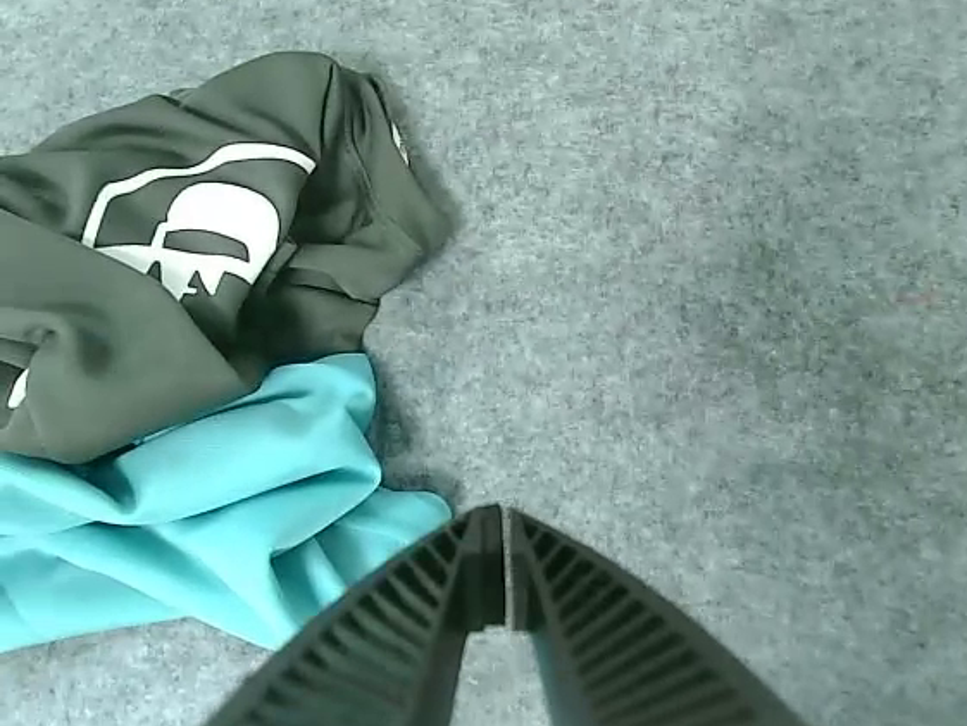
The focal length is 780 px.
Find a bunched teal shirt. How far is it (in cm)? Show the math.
Pixel: (216, 500)
Opposite edges: (177, 429), (242, 636)
Span in pixels = √((242 - 177)² + (636 - 429)²) = 217 px
Real span ≈ 7.2 cm
Depth = focal length × real span / span in pixels = 780 × 7.2 / 217 = 25.9 cm
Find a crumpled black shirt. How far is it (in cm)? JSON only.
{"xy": [192, 240], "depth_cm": 26.5}
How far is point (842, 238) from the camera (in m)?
0.282
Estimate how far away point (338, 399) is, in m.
0.276
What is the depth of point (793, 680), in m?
0.269
